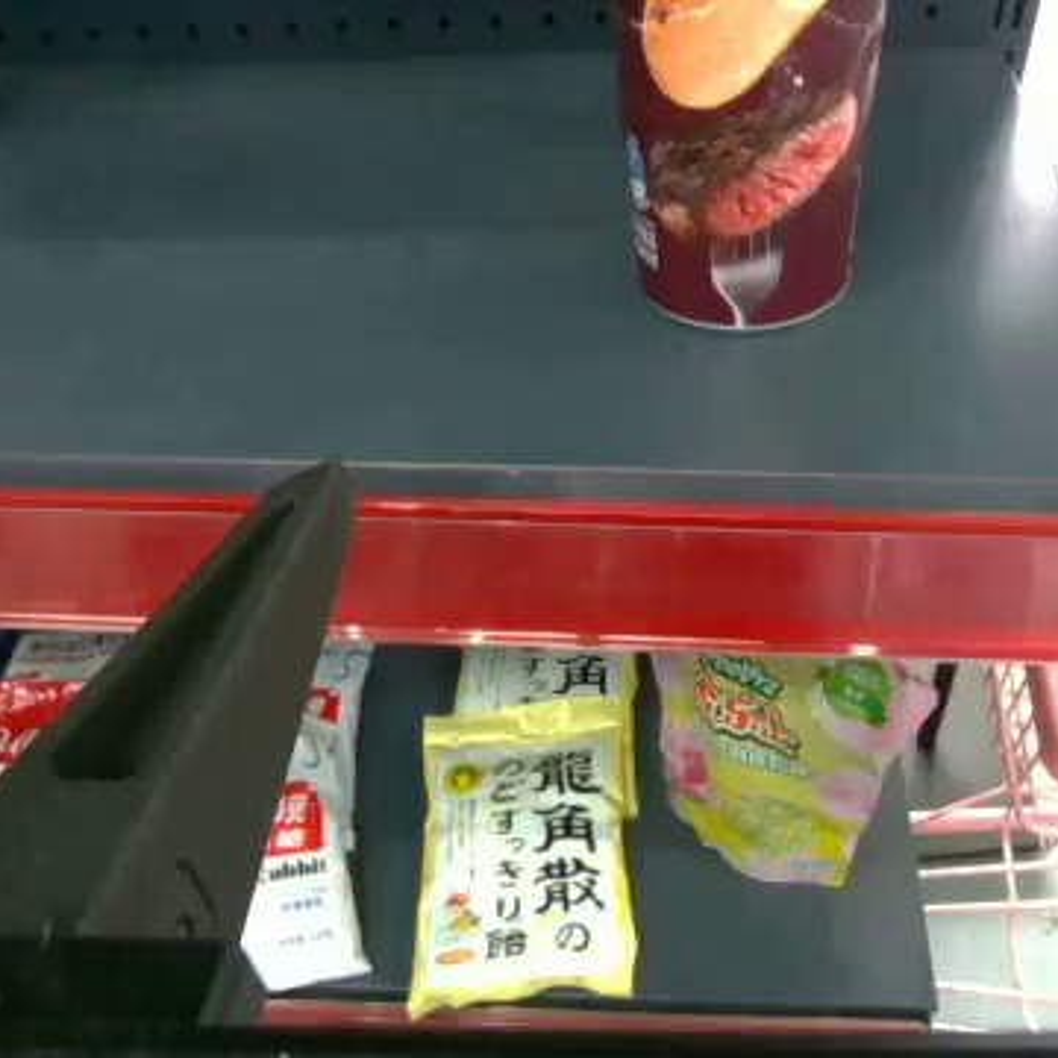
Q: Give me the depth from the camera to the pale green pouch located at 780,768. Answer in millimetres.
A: around 511 millimetres
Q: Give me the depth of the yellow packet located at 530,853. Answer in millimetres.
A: around 571 millimetres
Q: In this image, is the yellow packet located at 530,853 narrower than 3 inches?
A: no
